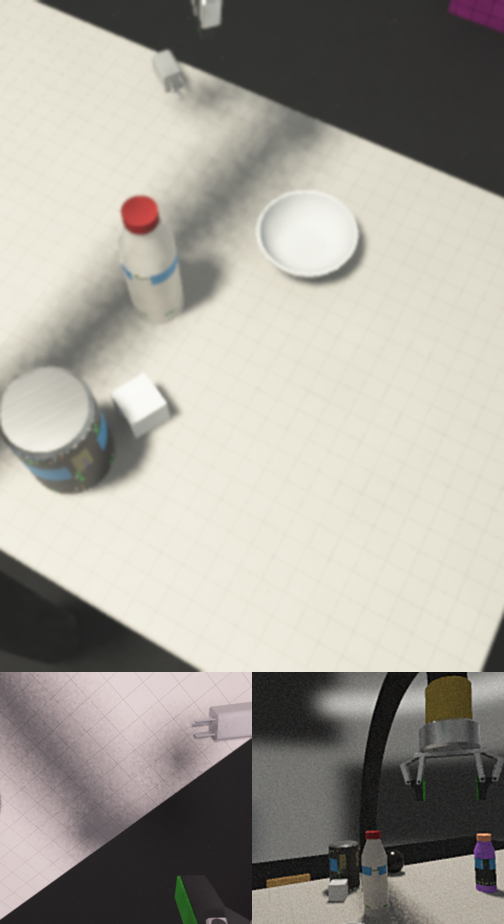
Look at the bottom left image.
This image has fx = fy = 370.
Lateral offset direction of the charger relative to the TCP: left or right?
Right.

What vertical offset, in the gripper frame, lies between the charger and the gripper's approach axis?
0.5 inches up.

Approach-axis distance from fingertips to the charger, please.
7.0 inches.

